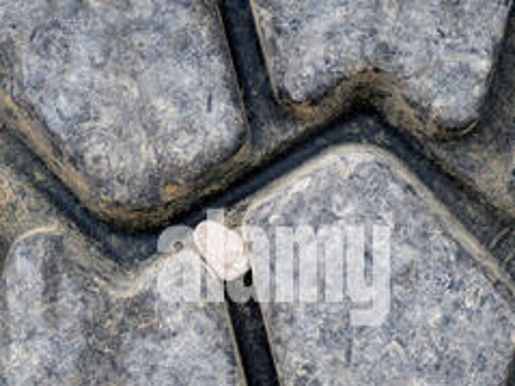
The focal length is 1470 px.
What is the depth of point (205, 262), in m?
0.255
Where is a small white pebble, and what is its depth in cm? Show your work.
Location: (223, 251)
Endpoints: (199, 225), (242, 274)
Size in pixels = sqrt((242 - 199)^2 + (274 - 225)^2) = 65 px
True size: about 1.1 cm
Distance from the camera = focal length * true size / size in pixels = 1470 * 1.1 / 65 = 24.9 cm
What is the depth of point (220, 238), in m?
0.256
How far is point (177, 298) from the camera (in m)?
0.253
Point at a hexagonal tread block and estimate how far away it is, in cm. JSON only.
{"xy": [382, 307], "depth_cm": 25.1}
